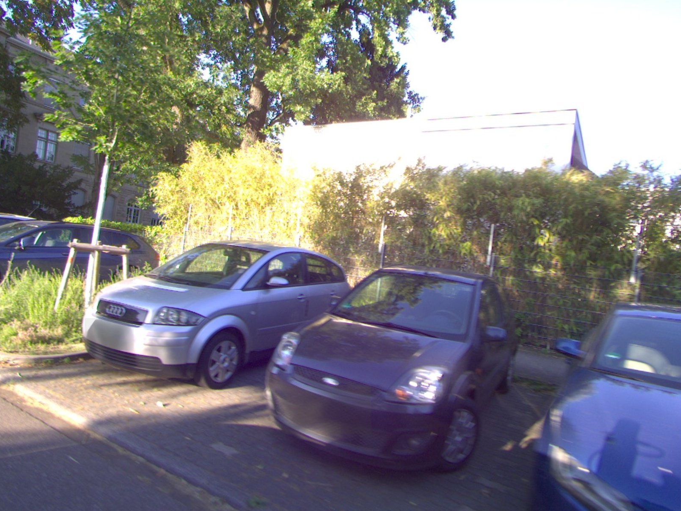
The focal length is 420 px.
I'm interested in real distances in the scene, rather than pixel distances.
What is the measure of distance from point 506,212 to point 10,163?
3980 centimetres

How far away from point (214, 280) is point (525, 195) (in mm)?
6259

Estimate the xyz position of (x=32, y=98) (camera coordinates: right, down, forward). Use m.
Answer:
(-4.19, -2.06, 6.09)

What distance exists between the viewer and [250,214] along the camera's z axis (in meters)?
12.4

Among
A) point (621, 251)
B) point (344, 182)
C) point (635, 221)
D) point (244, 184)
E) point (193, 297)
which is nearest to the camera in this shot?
point (193, 297)

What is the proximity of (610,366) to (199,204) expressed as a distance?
12358 mm

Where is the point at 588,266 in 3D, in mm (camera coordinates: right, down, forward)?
(4576, 198, 7470)

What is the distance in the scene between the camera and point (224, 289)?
459cm

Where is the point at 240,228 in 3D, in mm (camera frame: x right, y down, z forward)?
(-2833, -735, 12217)

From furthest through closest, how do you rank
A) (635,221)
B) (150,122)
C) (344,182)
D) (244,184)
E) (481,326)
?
(244,184)
(344,182)
(635,221)
(150,122)
(481,326)

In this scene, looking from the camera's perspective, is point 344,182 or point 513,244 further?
point 344,182

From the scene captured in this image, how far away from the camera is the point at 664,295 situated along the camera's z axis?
7.14 metres

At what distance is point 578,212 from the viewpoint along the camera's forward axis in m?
7.37

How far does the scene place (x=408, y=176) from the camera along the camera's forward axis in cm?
972

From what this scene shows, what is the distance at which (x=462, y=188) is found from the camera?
8.47 m

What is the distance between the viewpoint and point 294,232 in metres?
11.2

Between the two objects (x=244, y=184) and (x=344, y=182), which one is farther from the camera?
(x=244, y=184)

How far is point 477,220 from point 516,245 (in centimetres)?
93

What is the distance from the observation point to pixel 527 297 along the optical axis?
8.17m

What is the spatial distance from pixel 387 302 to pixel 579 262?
459cm

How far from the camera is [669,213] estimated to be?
670 centimetres

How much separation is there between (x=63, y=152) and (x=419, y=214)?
1886 inches

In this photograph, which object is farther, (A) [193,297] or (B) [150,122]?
(B) [150,122]
